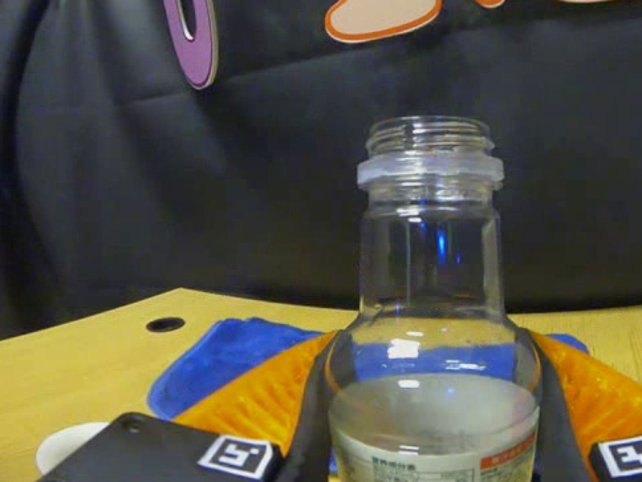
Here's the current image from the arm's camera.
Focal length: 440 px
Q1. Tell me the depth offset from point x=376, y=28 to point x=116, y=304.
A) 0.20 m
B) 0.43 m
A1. B

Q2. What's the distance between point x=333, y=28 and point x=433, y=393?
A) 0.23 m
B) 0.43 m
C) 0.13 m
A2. B

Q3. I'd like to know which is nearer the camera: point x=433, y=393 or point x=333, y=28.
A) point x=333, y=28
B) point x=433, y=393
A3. B

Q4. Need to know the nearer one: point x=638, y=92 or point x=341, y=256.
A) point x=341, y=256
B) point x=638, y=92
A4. B

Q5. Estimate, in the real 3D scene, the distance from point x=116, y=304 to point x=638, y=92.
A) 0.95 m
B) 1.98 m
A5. A

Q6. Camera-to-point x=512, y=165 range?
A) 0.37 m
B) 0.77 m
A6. A

